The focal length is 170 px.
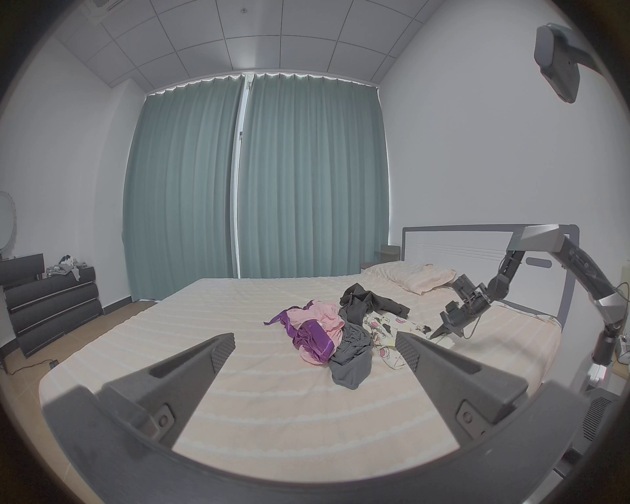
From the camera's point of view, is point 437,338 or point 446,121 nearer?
point 437,338

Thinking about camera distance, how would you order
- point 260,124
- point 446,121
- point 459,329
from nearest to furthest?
point 459,329, point 446,121, point 260,124

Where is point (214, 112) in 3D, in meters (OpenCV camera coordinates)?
(-1.157, -1.624, 1.458)

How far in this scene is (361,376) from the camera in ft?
1.215

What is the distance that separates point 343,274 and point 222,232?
4.636 feet

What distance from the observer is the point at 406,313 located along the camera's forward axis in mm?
646

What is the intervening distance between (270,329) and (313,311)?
0.654ft

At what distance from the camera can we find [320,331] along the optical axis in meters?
0.485

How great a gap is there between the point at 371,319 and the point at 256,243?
4.781 ft

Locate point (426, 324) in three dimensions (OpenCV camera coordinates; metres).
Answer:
(0.479, 0.310, 0.612)

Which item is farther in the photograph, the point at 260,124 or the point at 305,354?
the point at 260,124

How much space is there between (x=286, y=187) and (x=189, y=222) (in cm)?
112.5

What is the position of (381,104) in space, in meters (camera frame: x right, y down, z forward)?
(0.909, -1.976, 1.745)

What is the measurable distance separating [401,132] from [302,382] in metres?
2.224

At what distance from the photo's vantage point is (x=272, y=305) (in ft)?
2.854

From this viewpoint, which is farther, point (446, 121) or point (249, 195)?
point (249, 195)

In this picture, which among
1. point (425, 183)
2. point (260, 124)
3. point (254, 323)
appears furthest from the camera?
point (260, 124)

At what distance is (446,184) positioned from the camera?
107.0 centimetres

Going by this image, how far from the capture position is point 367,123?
1765 millimetres

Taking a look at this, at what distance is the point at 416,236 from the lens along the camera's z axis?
142.4 cm

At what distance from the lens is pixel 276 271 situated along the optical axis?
1803mm

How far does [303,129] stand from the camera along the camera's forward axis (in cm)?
167.5

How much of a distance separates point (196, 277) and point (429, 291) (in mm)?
2174
